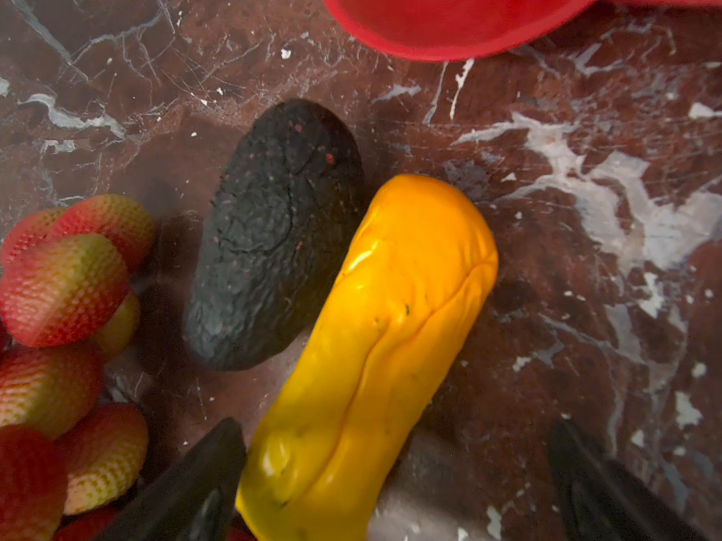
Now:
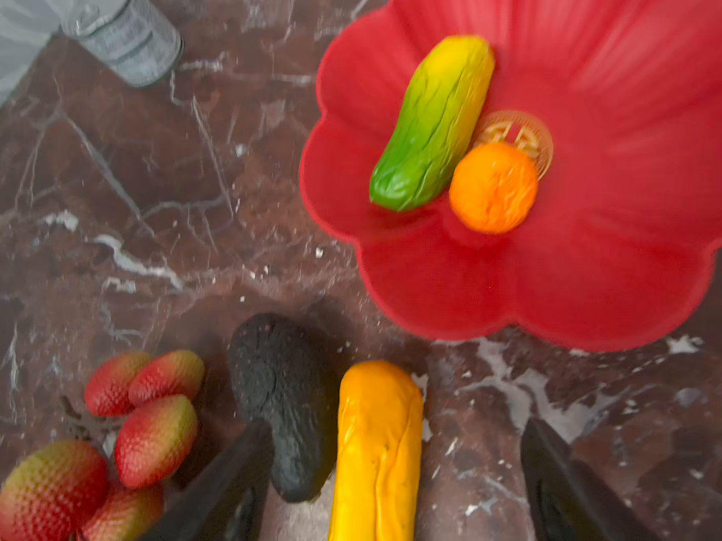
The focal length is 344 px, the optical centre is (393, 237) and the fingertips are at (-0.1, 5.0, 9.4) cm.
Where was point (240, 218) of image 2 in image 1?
[184, 33]
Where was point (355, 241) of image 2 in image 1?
out of view
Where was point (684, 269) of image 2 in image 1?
out of view
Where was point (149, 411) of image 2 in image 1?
[39, 247]
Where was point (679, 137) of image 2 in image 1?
out of view
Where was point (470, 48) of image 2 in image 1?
out of view
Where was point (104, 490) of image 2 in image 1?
out of view
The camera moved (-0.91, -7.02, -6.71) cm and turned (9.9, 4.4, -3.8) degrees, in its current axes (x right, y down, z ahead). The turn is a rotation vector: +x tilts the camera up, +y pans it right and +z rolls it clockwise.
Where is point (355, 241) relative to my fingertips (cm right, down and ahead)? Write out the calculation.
Same point in image 1: out of view, so can't triangulate
Depth ≈ 18.6 cm
Right of the camera = (x - centre x) * depth / focal length = (355 - 393) * 18.6 / 344 = -2.1 cm
Down from the camera = (y - centre y) * depth / focal length = (241 - 237) * 18.6 / 344 = 0.2 cm
Offset = (right, down, depth) - fingertips = (-2.1, 0.2, 18.6) - (-0.1, 5.0, 9.4) = (-2.0, -4.8, 9.2) cm
If I closed now, would that point be between the fingertips? no
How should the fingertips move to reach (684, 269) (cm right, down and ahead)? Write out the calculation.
Same point in image 1: out of view, so can't triangulate
Depth ≈ 14.9 cm
Right of the camera = (x - centre x) * depth / focal length = (684 - 393) * 14.9 / 344 = 12.6 cm
Down from the camera = (y - centre y) * depth / focal length = (269 - 237) * 14.9 / 344 = 1.4 cm
Offset = (right, down, depth) - fingertips = (12.6, 1.4, 14.9) - (-0.1, 5.0, 9.4) = (12.7, -3.6, 5.5) cm
If I closed now, would that point be between the fingertips? no
